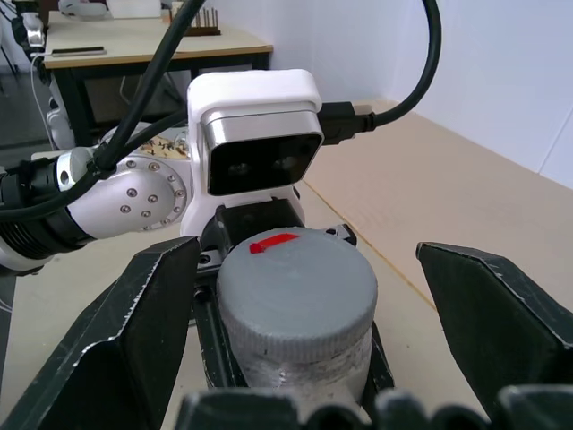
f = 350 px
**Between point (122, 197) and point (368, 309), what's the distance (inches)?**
6.7

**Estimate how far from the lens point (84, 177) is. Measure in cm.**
16.1

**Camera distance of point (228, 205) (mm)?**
163

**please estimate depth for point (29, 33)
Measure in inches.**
43.4

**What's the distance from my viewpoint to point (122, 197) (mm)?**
210

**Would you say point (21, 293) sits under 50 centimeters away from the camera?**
Yes

